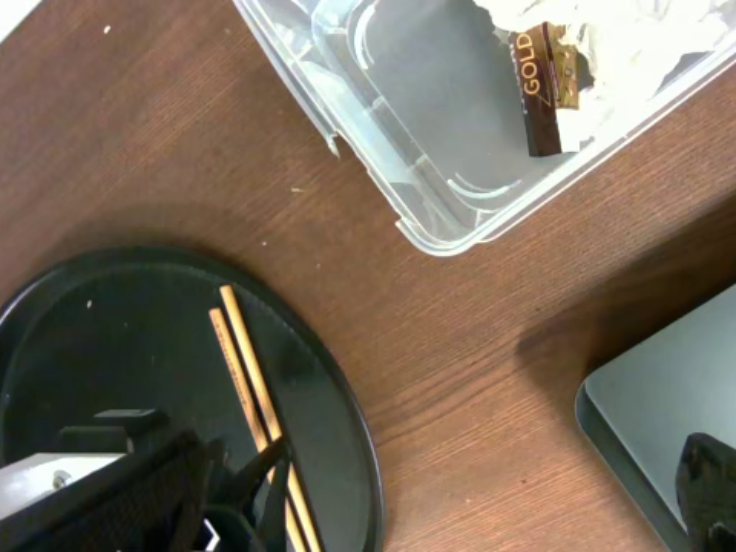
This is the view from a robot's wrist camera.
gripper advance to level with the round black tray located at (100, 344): 25.7 cm
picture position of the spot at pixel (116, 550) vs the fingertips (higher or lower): lower
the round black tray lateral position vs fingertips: left by 26.8 cm
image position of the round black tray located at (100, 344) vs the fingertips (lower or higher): higher
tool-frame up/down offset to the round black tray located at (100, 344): down by 14.0 cm
